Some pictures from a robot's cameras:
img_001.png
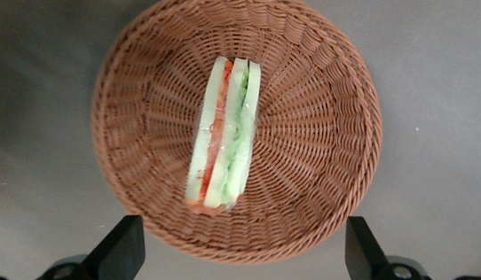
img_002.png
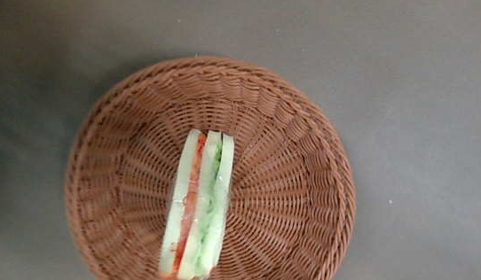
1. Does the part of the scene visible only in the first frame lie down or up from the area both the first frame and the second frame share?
down
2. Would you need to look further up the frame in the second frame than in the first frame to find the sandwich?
no
